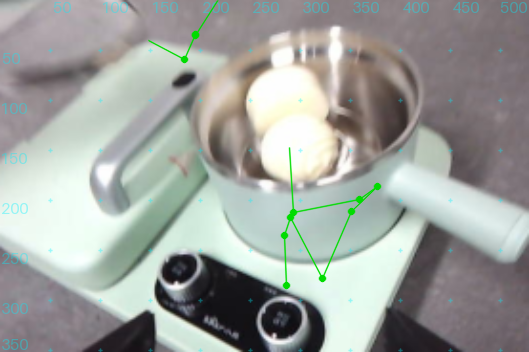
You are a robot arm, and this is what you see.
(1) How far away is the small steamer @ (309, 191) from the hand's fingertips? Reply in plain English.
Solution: The gap is 15.0 cm.
